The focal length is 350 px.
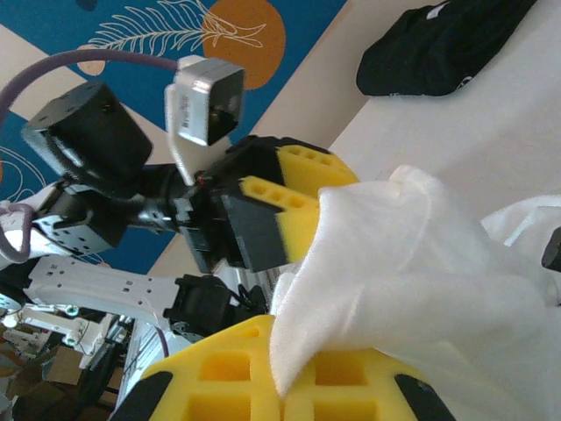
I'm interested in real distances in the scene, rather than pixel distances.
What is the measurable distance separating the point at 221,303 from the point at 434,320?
0.420m

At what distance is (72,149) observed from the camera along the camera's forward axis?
219mm

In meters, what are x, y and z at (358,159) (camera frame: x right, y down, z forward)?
(0.133, -0.085, 0.573)

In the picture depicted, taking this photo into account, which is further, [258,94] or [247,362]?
[258,94]

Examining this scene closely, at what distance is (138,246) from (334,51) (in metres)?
0.583

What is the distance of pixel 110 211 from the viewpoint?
285mm

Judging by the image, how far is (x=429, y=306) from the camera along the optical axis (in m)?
0.078

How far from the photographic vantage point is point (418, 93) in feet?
1.644

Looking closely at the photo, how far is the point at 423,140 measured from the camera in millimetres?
466

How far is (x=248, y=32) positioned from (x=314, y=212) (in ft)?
1.828

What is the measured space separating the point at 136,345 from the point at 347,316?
1.098 m

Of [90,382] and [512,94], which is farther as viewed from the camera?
[90,382]

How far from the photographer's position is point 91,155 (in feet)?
0.738

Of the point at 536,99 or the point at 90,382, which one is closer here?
the point at 536,99

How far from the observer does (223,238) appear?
223mm

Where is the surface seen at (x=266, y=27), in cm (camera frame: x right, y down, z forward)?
(-2.2, -33.6, 63.0)

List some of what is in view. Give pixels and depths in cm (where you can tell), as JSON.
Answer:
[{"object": "shirt", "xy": [421, 263]}, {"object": "folded black garment", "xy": [438, 48], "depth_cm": 43.8}]

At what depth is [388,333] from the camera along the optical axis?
2.91 inches
